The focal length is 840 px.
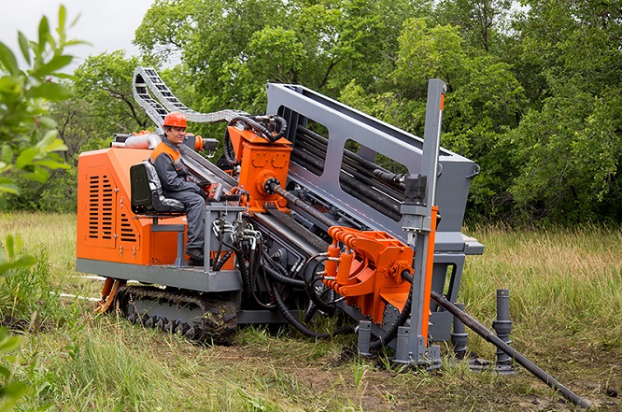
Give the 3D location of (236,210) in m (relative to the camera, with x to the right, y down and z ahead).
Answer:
(-0.65, 0.04, 7.27)

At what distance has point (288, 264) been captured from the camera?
749 centimetres

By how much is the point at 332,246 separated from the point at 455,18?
64.0 ft

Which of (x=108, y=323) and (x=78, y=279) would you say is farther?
(x=78, y=279)

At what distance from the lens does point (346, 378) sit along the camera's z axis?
5758 millimetres

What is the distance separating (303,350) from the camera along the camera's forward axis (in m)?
6.88

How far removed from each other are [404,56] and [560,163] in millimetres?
6380

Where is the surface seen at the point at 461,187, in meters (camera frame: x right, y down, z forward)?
(1.18, -0.15, 6.55)

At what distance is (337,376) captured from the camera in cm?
588

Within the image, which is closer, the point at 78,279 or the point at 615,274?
the point at 615,274

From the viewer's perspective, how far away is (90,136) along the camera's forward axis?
42.0 metres

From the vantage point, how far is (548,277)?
358 inches

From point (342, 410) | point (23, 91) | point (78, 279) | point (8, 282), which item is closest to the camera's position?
point (23, 91)

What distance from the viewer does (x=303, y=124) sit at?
26.8ft

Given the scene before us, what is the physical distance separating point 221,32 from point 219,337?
1871cm

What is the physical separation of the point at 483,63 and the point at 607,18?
5.47 meters

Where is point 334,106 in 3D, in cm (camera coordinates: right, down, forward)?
(22, -93, 788)

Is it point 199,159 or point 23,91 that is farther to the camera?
point 199,159

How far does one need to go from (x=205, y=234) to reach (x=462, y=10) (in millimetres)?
19121

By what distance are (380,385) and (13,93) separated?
177 inches

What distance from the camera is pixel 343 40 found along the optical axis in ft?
84.6

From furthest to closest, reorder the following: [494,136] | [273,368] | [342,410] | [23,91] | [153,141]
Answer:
[494,136] > [153,141] > [273,368] > [342,410] > [23,91]

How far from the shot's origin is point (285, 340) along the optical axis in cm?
736
